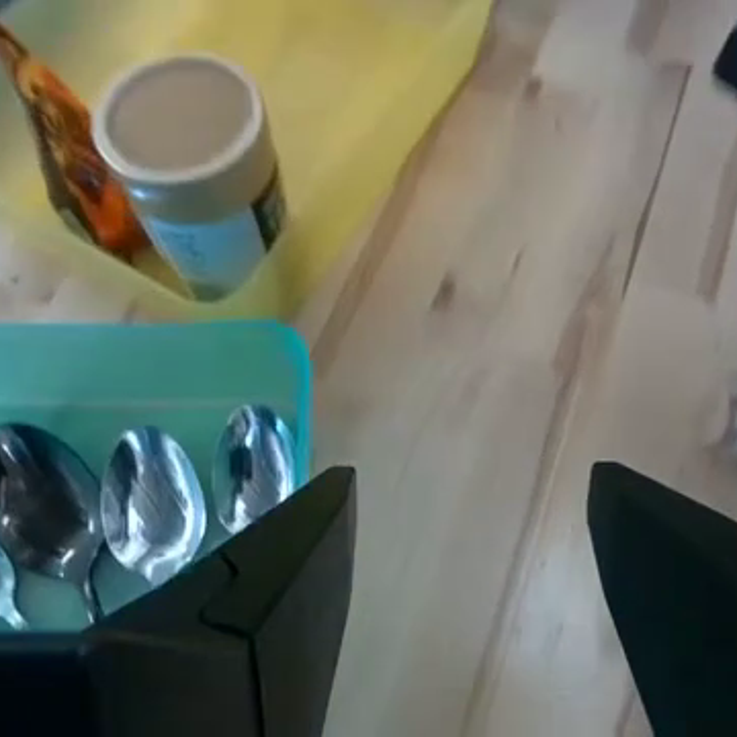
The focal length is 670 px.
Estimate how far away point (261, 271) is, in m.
0.27
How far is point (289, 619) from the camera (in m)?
0.07
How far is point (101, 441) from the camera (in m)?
0.30
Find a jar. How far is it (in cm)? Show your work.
Location: (193, 172)
Edges: (134, 210), (269, 133)
Size in the image = sqrt((269 - 134)^2 + (210 - 133)^2) = 155 px
Physical size: about 5.4 cm
Distance = focal length * physical size / size in the image = 670 * 5.4 / 155 = 23.3 cm
